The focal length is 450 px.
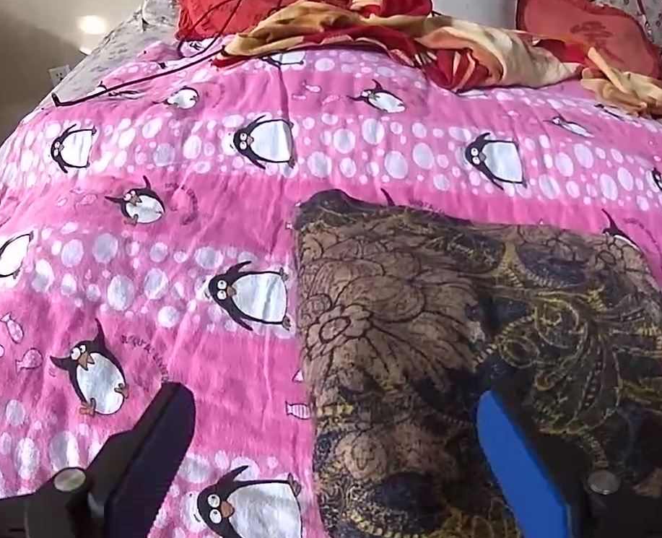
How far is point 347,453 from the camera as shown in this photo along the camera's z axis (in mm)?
153

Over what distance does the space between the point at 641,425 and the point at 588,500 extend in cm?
15.1

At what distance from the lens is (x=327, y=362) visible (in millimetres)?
180

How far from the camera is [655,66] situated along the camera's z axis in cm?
73.6

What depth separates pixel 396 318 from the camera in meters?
0.20

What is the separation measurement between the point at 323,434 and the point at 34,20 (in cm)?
159.2

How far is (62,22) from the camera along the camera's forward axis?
1075mm

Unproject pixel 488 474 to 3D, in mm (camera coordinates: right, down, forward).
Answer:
(66, 87, 164)

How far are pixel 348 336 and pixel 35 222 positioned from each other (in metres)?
0.27

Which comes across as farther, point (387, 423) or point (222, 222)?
point (222, 222)

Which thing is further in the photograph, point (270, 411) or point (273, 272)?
point (273, 272)

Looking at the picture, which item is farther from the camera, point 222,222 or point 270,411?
point 222,222

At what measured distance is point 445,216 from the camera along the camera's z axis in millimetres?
290

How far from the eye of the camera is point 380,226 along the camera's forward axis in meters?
0.27

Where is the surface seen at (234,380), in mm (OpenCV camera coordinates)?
(-53, 61, 234)

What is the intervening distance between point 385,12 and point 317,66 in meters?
0.11

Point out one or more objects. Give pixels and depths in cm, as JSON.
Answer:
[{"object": "folded garment", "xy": [468, 378], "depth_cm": 19.1}, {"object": "crumpled red-and-yellow cloth", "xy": [426, 26], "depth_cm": 45.0}]

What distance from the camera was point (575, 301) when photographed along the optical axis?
21.1 cm
